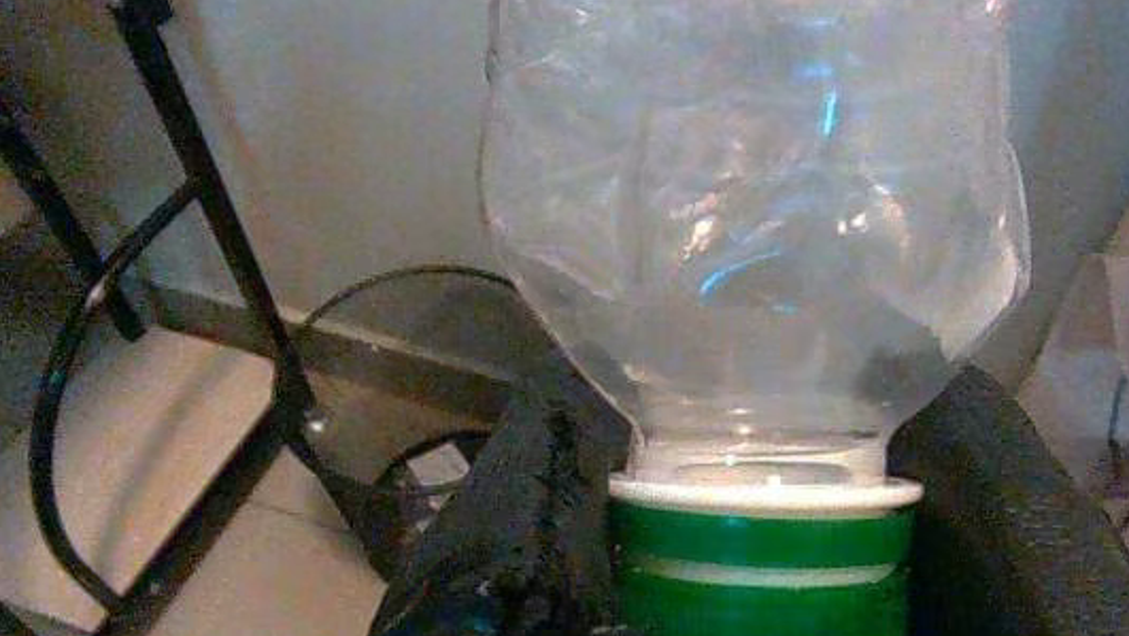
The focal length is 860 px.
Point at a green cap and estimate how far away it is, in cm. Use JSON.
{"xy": [766, 622], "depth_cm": 6.5}
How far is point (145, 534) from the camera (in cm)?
85.5
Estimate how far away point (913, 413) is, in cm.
7.5
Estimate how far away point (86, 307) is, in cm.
65.0
